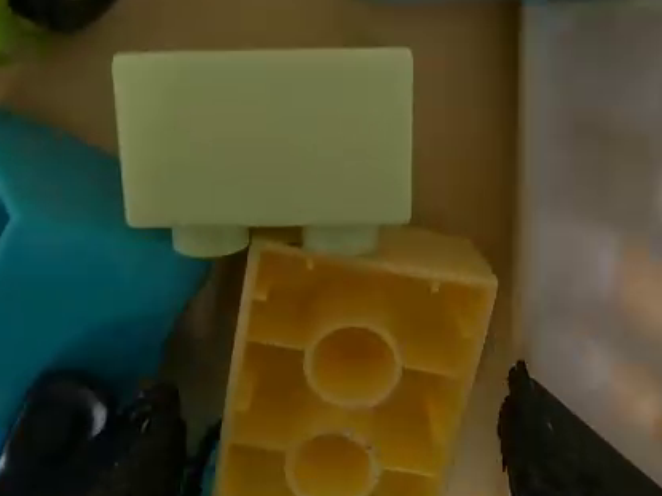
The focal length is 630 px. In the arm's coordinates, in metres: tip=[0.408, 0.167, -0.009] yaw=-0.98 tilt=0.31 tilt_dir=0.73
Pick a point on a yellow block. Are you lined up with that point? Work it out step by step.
Yellow block: pixel (342, 401)
Where the gripper would land: (334, 417)
Error right in the picture ≈ 0.001 m
Error up in the picture ≈ 0.009 m
Picture right, in the arm's axes = (cos(yaw), sin(yaw)) = (cos(-0.98), sin(-0.98)) = (0.557, -0.830)
Picture up, in the arm's axes = (-sin(yaw), cos(yaw)) = (0.830, 0.557)
Move = error right × picture right + error up × picture up = 0.001 × (0.557, -0.830) + 0.009 × (0.830, 0.557) = (0.008, 0.004) m
New position = tip + move = (0.408, 0.167) + (0.008, 0.004) = (0.416, 0.171) m
Distance to move = √(0.008² + 0.004²) = 0.009 m
Lined up (within 0.02 m)? 0.009 < 0.02, so yes
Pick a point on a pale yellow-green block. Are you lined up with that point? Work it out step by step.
Pale yellow-green block: pixel (264, 139)
Where the gripper would land: (334, 417)
Error right in the picture ≈ -0.007 m
Error up in the picture ≈ 0.043 m
Picture right, in the arm's axes = (cos(yaw), sin(yaw)) = (cos(-0.98), sin(-0.98)) = (0.557, -0.830)
Picture up, in the arm's axes = (-sin(yaw), cos(yaw)) = (0.830, 0.557)
Move = error right × picture right + error up × picture up = -0.007 × (0.557, -0.830) + 0.043 × (0.830, 0.557) = (0.032, 0.030) m
New position = tip + move = (0.408, 0.167) + (0.032, 0.030) = (0.440, 0.197) m
Distance to move = √(0.032² + 0.030²) = 0.044 m
Lined up (within 0.02 m)? 0.044 ≥ 0.02, so no
